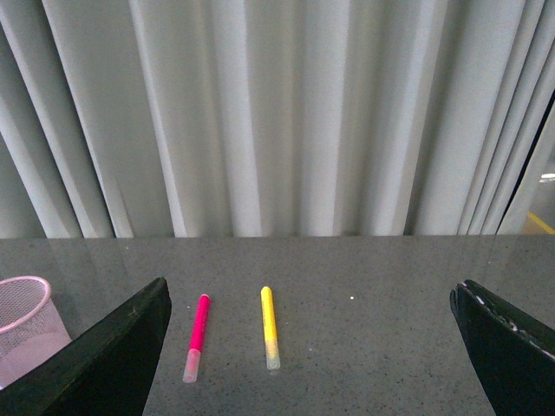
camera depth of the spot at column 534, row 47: 47.7 cm
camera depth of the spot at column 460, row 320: 9.5 cm
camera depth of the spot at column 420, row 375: 39.4 cm
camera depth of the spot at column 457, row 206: 62.3 cm
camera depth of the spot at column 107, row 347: 7.0 cm
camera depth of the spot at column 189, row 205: 64.4 cm
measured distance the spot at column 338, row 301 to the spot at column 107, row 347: 46.1 cm
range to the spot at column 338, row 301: 50.3 cm
